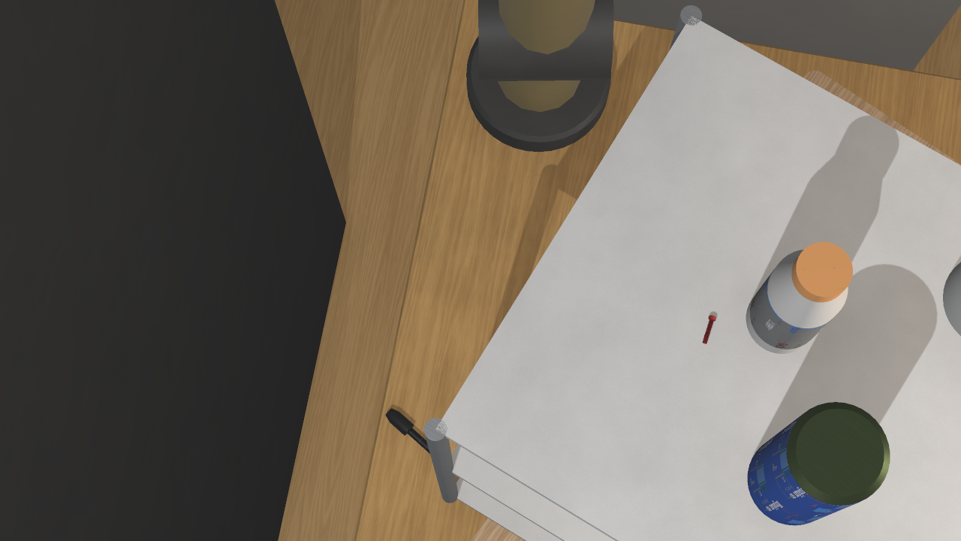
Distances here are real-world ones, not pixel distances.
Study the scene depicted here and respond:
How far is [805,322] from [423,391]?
534 millimetres

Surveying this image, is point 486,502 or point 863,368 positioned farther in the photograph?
point 486,502

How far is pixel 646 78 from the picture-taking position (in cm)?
141.3

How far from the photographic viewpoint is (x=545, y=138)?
1366 mm

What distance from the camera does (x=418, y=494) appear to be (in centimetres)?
132.7

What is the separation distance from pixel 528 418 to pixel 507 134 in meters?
0.47

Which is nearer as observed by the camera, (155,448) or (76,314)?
(76,314)

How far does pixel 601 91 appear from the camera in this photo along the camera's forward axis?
1374mm

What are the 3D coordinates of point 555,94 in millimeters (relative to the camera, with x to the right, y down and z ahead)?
(63, -148, 1334)

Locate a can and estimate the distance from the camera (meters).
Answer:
(819, 464), 0.807 meters

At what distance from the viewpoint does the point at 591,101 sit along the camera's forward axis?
4.500 feet

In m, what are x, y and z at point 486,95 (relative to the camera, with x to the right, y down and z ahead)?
(0.005, -0.151, 1.373)

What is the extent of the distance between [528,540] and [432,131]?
3.851 ft

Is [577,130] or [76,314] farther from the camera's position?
[577,130]

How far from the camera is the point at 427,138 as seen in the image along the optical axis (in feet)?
7.84

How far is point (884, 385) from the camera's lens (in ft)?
3.12

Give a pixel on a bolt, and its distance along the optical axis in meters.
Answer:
[709, 328], 0.957 meters

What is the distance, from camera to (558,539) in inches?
51.51

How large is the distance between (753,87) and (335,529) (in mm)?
1397
